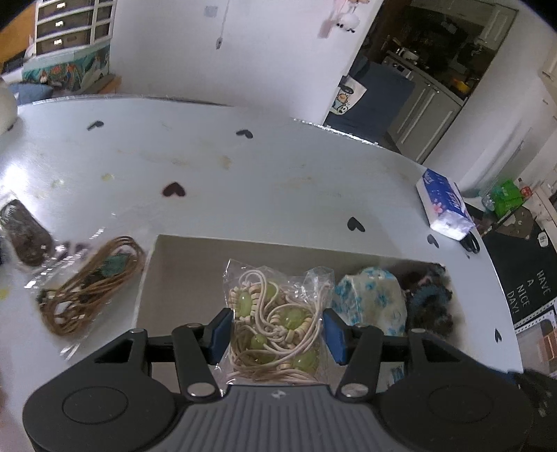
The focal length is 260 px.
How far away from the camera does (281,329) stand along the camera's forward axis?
14.3cm

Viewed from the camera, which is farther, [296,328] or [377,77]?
[377,77]

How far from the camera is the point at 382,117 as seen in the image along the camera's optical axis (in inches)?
48.94

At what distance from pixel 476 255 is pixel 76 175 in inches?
26.95

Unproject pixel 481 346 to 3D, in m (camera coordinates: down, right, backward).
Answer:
(0.139, 0.308, -0.284)

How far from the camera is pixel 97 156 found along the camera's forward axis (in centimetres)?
27.8

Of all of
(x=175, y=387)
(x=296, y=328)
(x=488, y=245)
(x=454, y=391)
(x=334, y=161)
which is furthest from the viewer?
(x=488, y=245)

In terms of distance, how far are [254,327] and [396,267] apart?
0.596 feet

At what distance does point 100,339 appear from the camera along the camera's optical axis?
0.17m

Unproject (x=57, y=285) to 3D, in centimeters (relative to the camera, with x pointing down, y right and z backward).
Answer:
(3.0, -20.9, -17.9)

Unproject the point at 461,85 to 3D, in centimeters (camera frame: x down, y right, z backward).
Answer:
(-131.9, 143.6, -131.8)

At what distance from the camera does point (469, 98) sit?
4.098 ft

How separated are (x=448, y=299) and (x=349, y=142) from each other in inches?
14.51

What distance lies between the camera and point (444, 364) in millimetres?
64

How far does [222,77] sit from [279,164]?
3.211 feet

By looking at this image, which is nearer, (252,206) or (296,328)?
(296,328)

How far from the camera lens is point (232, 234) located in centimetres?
27.2

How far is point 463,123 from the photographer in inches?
53.11

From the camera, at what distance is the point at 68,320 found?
0.529ft

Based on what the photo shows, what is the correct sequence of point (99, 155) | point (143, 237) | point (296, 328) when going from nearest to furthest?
1. point (296, 328)
2. point (143, 237)
3. point (99, 155)

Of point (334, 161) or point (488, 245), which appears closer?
point (334, 161)

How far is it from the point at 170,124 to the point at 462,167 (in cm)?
185.4

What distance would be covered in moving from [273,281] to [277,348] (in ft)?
0.15
